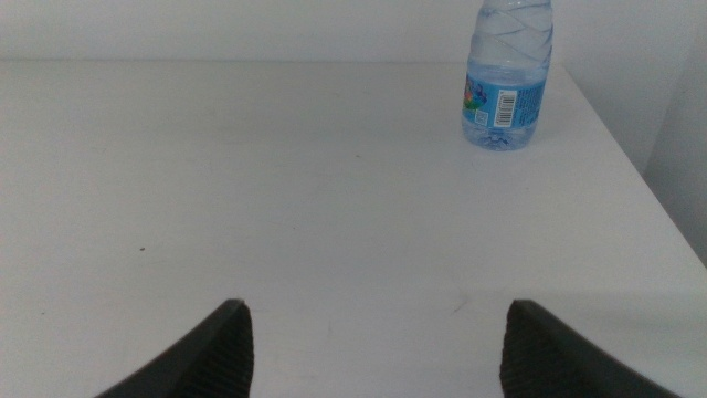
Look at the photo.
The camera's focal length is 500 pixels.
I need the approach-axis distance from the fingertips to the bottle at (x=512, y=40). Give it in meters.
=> 0.306 meters
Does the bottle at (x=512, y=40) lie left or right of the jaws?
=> right
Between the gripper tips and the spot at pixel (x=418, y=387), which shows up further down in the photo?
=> the spot at pixel (x=418, y=387)
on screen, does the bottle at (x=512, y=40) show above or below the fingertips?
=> above
